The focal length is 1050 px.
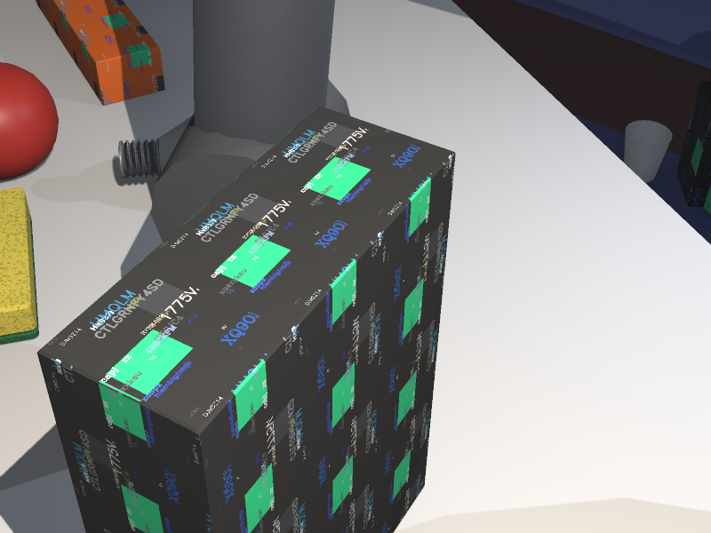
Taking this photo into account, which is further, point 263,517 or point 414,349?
point 414,349

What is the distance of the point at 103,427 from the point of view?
1.037 feet

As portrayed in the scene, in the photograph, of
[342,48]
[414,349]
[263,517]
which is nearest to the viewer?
[263,517]

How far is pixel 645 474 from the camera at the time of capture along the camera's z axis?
53.3cm

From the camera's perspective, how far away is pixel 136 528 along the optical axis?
0.346 m

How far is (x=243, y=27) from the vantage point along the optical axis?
42.0 centimetres

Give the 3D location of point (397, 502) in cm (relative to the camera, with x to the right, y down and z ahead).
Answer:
(2.0, 11.1, 49.1)

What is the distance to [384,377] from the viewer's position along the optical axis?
0.410 metres

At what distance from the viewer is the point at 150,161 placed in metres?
0.677

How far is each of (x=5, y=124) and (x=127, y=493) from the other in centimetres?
39.8

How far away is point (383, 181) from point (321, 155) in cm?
2.8

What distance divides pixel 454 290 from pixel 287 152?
26.8 cm

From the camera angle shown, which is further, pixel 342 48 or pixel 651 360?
pixel 342 48

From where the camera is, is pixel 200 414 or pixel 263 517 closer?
pixel 200 414

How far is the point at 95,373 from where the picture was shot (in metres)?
0.303

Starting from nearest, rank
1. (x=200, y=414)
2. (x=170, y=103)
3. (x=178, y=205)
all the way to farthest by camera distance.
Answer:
(x=200, y=414)
(x=178, y=205)
(x=170, y=103)

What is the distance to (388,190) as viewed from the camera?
1.215ft

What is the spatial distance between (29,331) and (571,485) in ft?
1.019

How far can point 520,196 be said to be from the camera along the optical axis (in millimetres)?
705

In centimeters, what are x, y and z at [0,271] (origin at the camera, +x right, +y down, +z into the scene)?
(-20.4, 0.3, 60.2)

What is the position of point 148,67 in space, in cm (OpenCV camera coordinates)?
(-15.4, -14.8, 78.0)

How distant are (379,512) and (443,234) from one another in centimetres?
13.9
